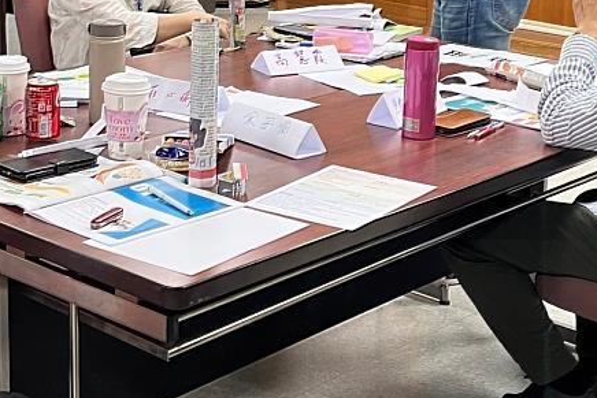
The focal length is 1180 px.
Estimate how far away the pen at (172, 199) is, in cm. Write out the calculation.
Edge pixels: (146, 187), (194, 214)
Physical size across the view: about 8.8 cm
Size in the image = sqrt((194 - 146)^2 + (214 - 187)^2) = 55 px
Depth = focal length * physical size / size in the image = 1180 * 8.8 / 55 = 188.8 cm
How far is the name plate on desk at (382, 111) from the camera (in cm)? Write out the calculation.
Edge pixels: (397, 87), (397, 130)
Physical size across the view: about 8.8 cm
Size in the image = 130 - 87 = 43 px
Depth = focal length * physical size / size in the image = 1180 * 8.8 / 43 = 241.5 cm
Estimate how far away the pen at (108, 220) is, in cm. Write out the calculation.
Edge pixels: (89, 225), (124, 211)
Physical size across the view: about 5.6 cm
Size in the image = sqrt((124 - 89)^2 + (225 - 211)^2) = 38 px
Depth = focal length * physical size / size in the image = 1180 * 5.6 / 38 = 173.9 cm
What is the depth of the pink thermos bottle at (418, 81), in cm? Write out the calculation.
Edge pixels: (423, 35), (417, 140)
Physical size across the view: about 20.8 cm
Size in the image = sqrt((423 - 417)^2 + (140 - 35)^2) = 105 px
Depth = focal length * physical size / size in the image = 1180 * 20.8 / 105 = 233.8 cm
